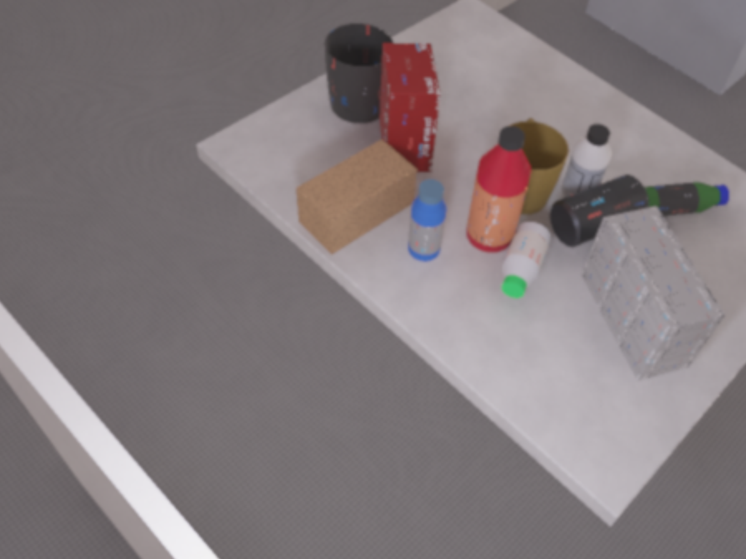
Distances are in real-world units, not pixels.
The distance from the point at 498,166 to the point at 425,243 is 0.138 metres.
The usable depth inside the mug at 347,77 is 0.103 metres.
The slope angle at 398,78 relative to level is 1 deg.
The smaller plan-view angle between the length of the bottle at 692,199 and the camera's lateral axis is 8 deg.
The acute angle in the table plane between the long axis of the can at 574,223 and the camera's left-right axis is 26 deg.
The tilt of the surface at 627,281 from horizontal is 90 deg.
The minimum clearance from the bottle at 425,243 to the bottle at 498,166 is 0.039 metres.
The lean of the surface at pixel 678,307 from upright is 90 deg.
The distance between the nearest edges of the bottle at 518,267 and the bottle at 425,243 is 0.084 metres.
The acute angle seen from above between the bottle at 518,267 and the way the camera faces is 21 deg.
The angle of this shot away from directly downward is 36 deg.
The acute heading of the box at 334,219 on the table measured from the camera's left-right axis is 40 deg.
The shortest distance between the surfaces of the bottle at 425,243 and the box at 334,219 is 0.044 metres.
